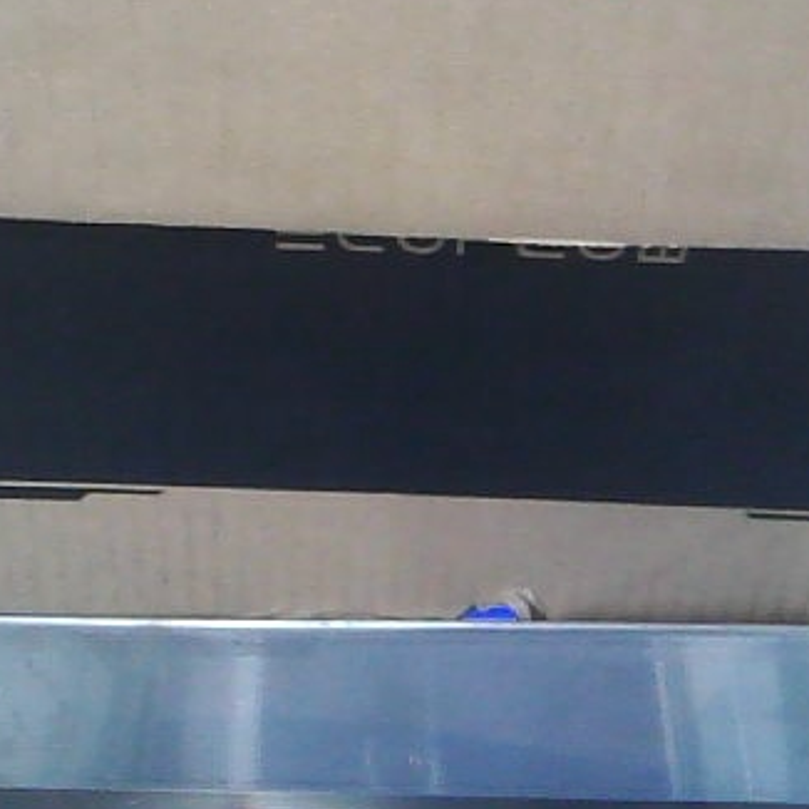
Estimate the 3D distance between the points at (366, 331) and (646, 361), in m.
0.060
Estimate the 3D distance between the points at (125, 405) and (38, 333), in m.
0.025
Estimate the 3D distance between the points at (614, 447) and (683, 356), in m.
0.027
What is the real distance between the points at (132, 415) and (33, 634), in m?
0.074
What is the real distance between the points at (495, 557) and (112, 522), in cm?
9.0
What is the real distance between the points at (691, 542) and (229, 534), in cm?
10.8
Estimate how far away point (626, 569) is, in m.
0.292
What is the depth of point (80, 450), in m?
0.275
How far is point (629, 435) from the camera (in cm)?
27.2
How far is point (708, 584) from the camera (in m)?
0.295
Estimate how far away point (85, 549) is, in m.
0.291
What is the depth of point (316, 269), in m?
0.251
